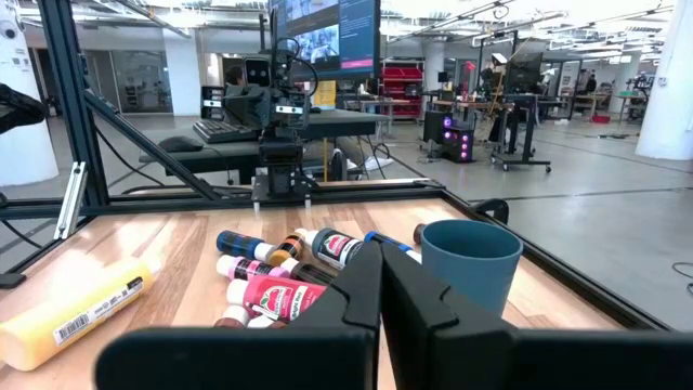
### How far is it from the fingertips to the yellow bottle at 54,324? No need to be exact. Say it as you would aloud.
Thirty-seven centimetres.

